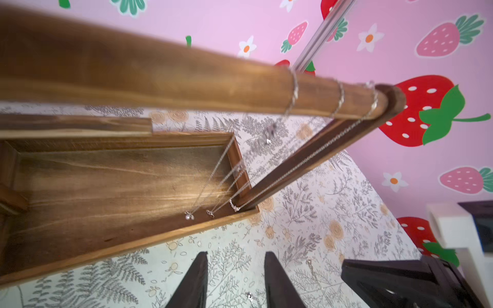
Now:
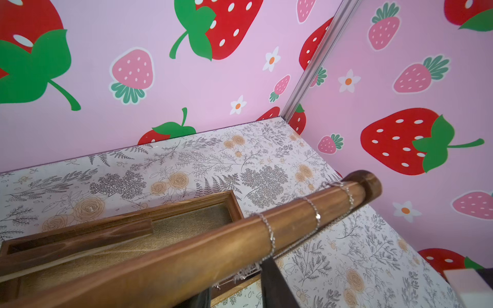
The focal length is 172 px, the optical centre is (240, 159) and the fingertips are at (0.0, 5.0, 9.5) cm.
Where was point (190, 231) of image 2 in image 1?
[188, 164]
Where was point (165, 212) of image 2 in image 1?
[163, 141]
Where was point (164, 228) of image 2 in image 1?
[162, 156]
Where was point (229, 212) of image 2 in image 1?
[228, 154]
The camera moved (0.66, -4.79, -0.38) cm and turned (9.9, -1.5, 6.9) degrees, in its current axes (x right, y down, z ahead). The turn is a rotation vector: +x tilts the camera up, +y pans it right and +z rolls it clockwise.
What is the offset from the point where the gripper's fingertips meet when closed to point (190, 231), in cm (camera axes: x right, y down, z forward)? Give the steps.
Same point in image 1: (188, 164)
Lens distortion: small, but non-square pixels can throw off triangulation
Depth by eye ~ 29.6 cm
Right of the camera ~ -8.5 cm
Down from the camera ~ 11.4 cm
From the fingertips = (right, down, depth) - fingertips = (-8.5, 11.4, 29.6) - (0.0, 5.0, 9.5) = (-8.5, 6.4, 20.1) cm
Between the fingers? no
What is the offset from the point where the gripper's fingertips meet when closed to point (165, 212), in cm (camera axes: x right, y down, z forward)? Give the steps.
Same point in image 1: (163, 141)
Lens distortion: small, but non-square pixels can throw off triangulation
Depth by eye ~ 28.6 cm
Right of the camera ~ -12.5 cm
Down from the camera ~ 8.2 cm
From the fingertips = (right, down, depth) - fingertips = (-12.5, 8.2, 28.6) - (0.0, 5.0, 9.5) = (-12.5, 3.2, 19.1) cm
Between the fingers? no
